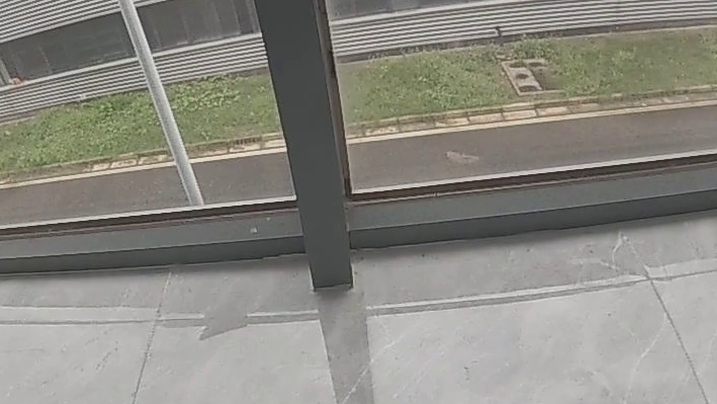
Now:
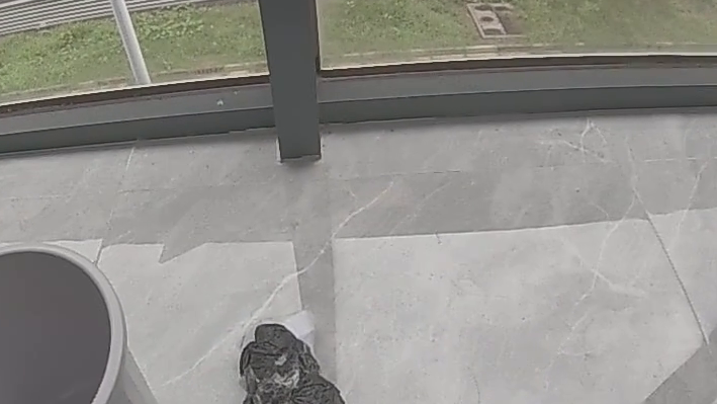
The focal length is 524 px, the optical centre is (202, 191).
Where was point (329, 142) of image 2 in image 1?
[360, 269]
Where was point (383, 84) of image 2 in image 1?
[414, 207]
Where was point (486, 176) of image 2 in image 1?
[517, 303]
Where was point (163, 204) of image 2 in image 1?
[199, 334]
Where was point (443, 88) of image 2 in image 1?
[473, 210]
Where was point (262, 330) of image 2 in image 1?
out of view
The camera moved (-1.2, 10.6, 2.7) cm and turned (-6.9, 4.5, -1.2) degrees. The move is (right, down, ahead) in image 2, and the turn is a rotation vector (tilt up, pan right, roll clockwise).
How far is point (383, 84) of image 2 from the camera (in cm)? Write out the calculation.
Same point in image 1: (414, 207)
Lens distortion: too large to triangulate
Depth by eye ≈ 81.5 cm
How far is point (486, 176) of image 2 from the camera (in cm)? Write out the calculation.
Same point in image 1: (517, 303)
Lens distortion: too large to triangulate
Depth by eye ≈ 69.6 cm
